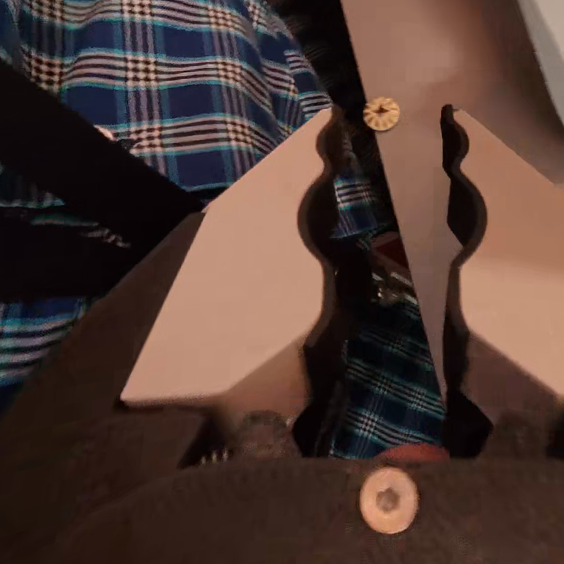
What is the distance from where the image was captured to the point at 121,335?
0.08m

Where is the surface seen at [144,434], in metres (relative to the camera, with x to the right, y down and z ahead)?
(-0.015, 0.016, 0.070)

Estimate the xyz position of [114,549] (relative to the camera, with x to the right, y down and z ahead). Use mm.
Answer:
(-14, 23, 58)

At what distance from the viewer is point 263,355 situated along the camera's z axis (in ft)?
0.24

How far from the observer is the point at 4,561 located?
0.208 ft

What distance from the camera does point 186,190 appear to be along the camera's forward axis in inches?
5.04

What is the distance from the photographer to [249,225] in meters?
0.09

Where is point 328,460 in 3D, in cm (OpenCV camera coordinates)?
(0.6, 1.8, 5.9)

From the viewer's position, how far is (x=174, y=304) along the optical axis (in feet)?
0.27

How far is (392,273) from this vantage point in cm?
19.0

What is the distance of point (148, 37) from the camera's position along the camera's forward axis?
13.7 cm

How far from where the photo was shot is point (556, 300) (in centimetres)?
7.2
